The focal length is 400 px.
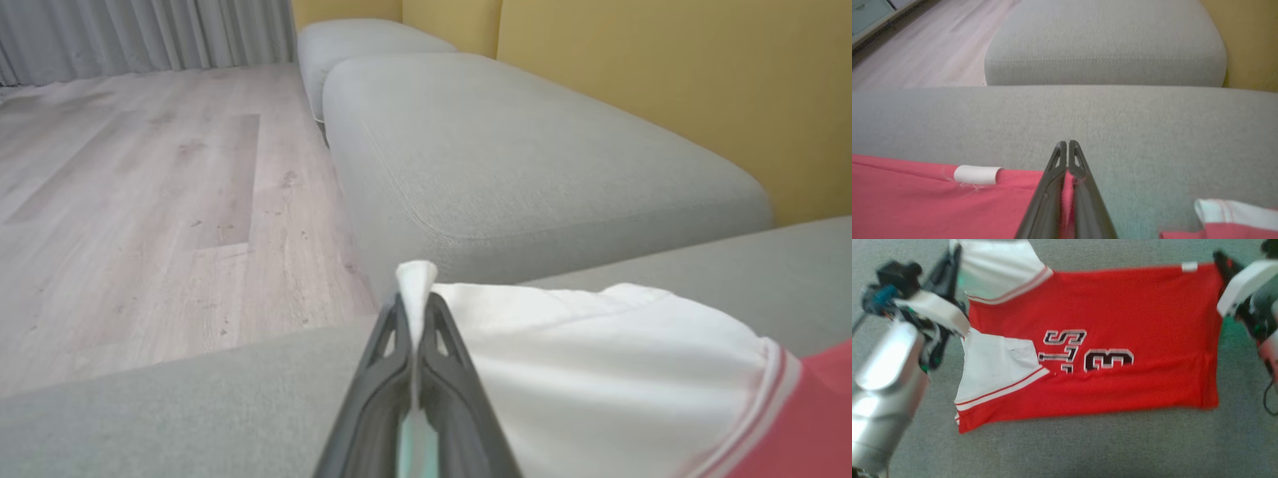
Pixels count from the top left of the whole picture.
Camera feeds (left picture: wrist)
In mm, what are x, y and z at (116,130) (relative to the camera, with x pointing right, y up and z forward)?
(-1426, 507, 1805)

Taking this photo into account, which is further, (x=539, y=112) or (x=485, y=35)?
(x=485, y=35)

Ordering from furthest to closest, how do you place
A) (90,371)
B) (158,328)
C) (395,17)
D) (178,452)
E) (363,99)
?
1. (395,17)
2. (363,99)
3. (158,328)
4. (90,371)
5. (178,452)

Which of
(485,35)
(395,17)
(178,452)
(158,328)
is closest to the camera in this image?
(178,452)

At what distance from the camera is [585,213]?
1.629 feet

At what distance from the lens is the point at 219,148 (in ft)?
5.27

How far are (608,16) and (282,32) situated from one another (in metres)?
2.79

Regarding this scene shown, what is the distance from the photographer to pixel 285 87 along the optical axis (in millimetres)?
2459

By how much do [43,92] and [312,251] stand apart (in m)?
2.76

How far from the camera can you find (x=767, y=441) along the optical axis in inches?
6.55

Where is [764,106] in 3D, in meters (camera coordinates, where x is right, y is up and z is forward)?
(0.524, 0.206, 0.634)

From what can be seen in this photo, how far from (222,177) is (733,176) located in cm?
138.6

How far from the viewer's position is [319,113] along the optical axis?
1.56m

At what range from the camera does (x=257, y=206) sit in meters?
1.20

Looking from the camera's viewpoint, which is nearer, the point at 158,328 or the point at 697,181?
the point at 697,181

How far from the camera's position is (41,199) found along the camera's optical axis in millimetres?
1233

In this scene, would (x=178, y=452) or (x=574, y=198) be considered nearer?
(x=178, y=452)

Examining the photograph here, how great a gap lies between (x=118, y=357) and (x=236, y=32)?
2.96 meters

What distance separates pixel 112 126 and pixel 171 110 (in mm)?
297

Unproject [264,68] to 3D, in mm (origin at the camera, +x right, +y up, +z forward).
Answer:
(-1151, 1217, 2916)

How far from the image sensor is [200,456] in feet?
0.65

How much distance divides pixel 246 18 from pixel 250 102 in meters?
1.22

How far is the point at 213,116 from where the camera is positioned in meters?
1.99
